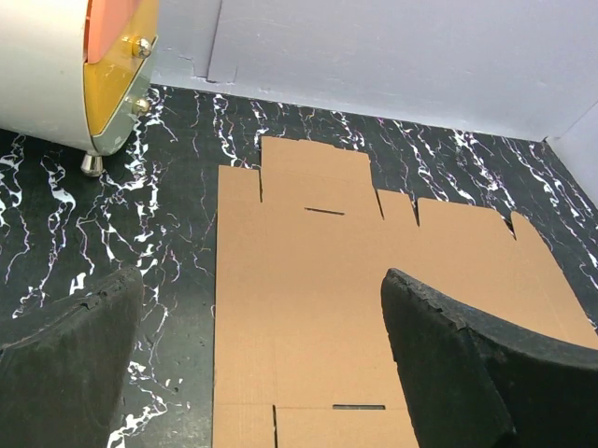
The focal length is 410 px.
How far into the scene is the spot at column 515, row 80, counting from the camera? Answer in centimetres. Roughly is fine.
Approx. 79 cm.

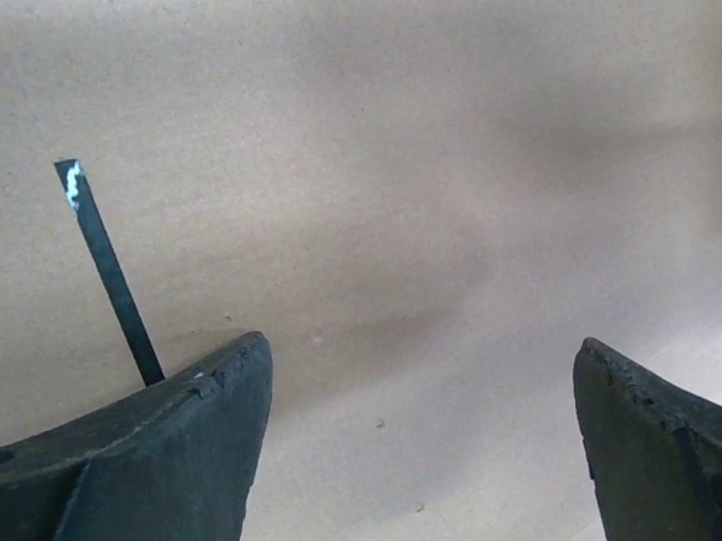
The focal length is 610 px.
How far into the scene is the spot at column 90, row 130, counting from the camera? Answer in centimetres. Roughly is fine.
Approx. 13 cm.

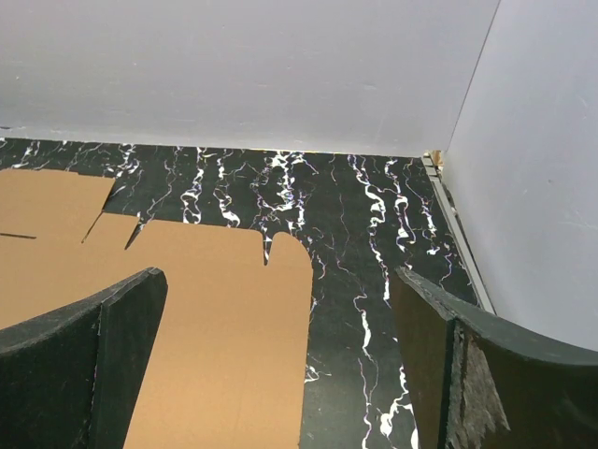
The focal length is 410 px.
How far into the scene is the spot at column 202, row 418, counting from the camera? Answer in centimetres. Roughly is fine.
Approx. 37 cm.

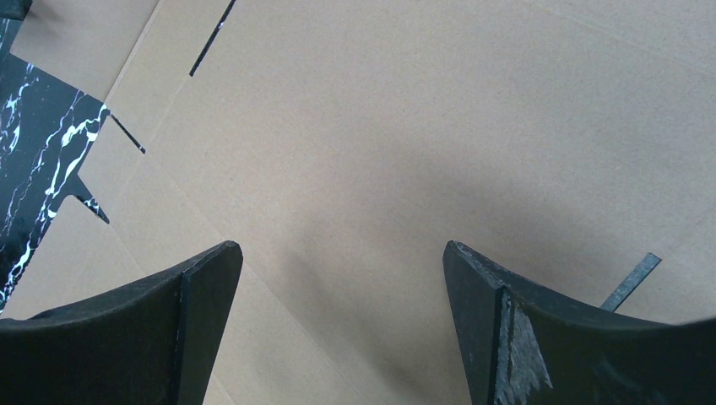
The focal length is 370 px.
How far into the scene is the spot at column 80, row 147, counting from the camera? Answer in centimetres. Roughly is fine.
Approx. 28 cm.

